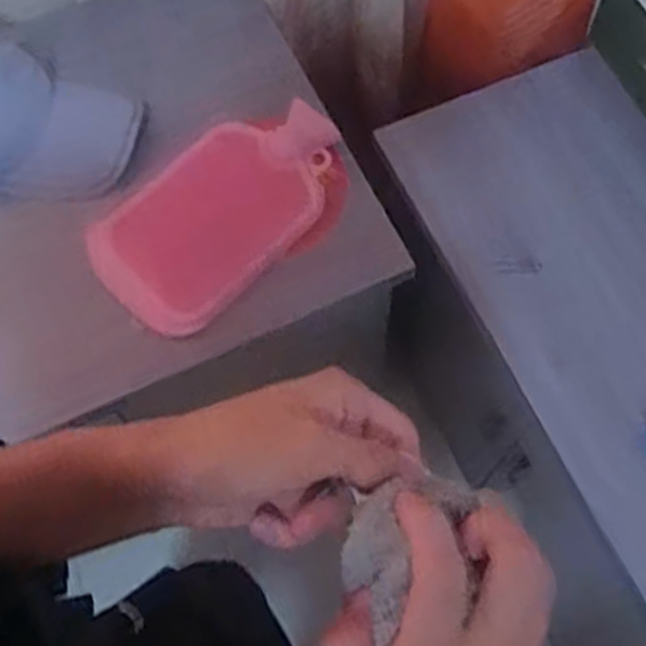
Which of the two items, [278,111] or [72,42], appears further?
[72,42]

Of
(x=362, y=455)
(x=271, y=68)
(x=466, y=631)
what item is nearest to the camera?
(x=466, y=631)

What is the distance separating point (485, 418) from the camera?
118.7 centimetres

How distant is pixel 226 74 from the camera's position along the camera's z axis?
1.065 metres

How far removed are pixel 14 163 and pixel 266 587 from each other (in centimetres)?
57.9

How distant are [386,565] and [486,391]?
0.901 m

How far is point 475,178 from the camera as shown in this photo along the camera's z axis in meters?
0.928

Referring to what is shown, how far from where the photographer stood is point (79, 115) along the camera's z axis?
966 mm

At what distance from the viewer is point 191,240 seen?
90.5 centimetres

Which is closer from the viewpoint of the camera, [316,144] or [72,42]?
[316,144]

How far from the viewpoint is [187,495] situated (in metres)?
0.348

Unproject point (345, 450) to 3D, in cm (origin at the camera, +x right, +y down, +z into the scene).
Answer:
(1.0, 5.3, 34.6)

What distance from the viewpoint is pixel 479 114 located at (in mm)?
940

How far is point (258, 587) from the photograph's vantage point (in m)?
0.950

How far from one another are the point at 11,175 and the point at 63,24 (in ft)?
0.843

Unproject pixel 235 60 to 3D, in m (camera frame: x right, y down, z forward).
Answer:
(-0.120, -0.363, 1.066)

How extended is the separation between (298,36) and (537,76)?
387 mm

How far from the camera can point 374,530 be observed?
0.328m

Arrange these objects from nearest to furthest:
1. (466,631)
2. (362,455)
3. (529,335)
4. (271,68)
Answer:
(466,631)
(362,455)
(529,335)
(271,68)

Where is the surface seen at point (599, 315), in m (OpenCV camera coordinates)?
(0.322, -0.010, 0.913)

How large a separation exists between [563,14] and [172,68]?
0.695 m

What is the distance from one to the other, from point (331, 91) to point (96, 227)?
47.6 centimetres

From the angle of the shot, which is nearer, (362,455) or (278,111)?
(362,455)
